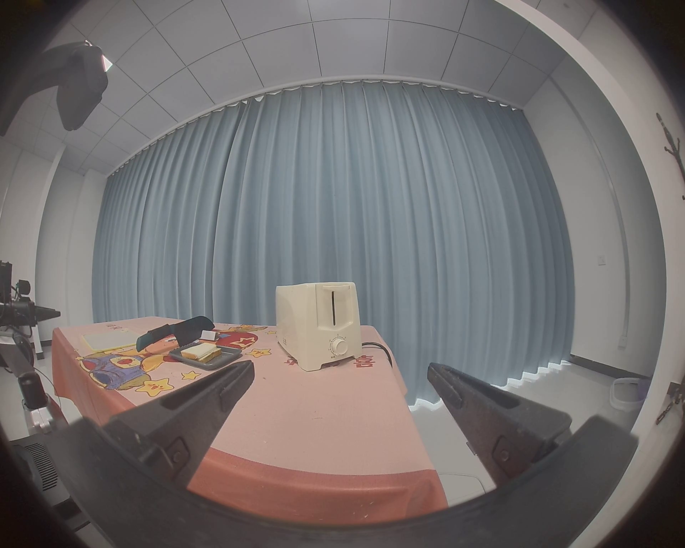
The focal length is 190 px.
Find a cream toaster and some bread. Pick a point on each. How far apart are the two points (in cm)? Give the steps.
Cream toaster: pixel (317, 316), depth ≈ 32.6 cm
Bread: pixel (201, 353), depth ≈ 30.8 cm
Gap in the image plane ≈ 26.1 cm
Depth gap = 32.6 − 30.8 = 1.8 cm
Total distance = √(gap in the image plane² + depth gap²) = √(26.1² + 1.8²) = 26.2 cm
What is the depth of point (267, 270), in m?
1.225
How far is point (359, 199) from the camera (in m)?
1.230
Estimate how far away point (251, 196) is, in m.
1.286
